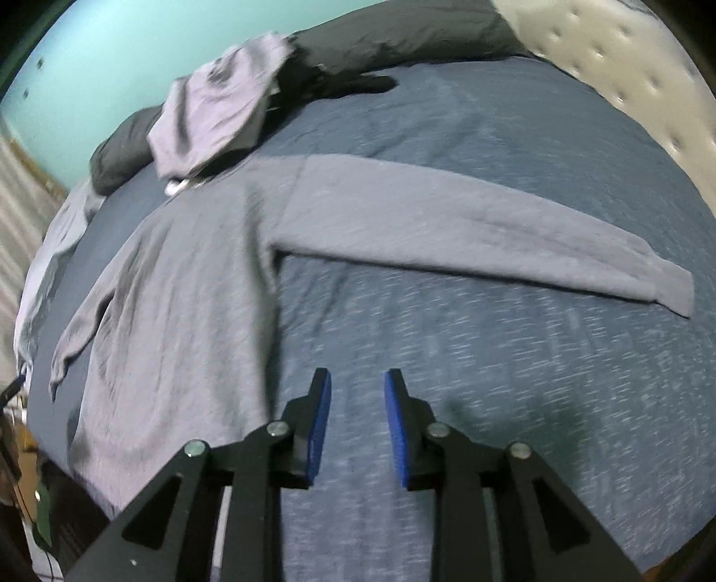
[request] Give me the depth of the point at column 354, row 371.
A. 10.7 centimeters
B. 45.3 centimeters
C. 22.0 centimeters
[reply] C
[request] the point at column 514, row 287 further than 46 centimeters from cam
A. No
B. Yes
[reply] A
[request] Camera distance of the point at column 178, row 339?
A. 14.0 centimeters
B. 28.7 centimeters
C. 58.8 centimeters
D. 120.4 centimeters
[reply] B
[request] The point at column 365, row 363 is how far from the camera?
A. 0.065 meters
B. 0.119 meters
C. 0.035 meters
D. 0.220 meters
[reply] D
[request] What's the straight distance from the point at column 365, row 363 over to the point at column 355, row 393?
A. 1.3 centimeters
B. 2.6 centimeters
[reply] B
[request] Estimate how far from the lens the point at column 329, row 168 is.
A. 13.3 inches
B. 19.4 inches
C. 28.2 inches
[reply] A
